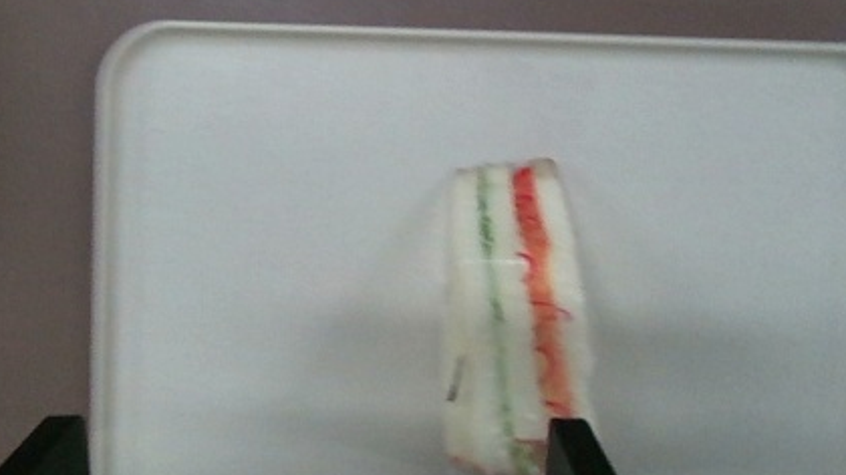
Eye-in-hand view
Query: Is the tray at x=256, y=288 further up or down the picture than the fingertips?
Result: up
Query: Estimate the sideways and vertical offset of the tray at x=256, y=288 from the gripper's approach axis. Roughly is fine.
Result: 47 mm to the left; 37 mm down
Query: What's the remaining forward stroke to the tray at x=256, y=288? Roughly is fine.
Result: roughly 211 mm
